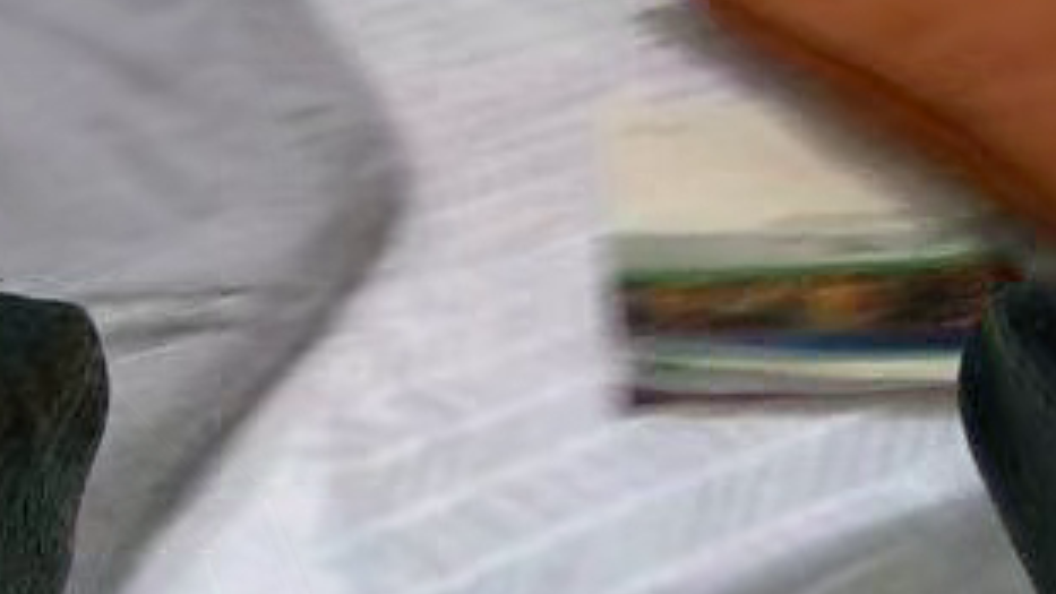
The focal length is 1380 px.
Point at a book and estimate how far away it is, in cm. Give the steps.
Location: (789, 259)
Edges: (609, 256), (1013, 241)
Size in the image = sqrt((1013 - 609)^2 + (256 - 241)^2) = 404 px
True size ≈ 20.1 cm
Distance from the camera = focal length * true size / size in the image = 1380 * 20.1 / 404 = 68.7 cm
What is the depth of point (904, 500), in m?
0.565
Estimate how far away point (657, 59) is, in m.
0.905
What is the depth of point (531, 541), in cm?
55.3
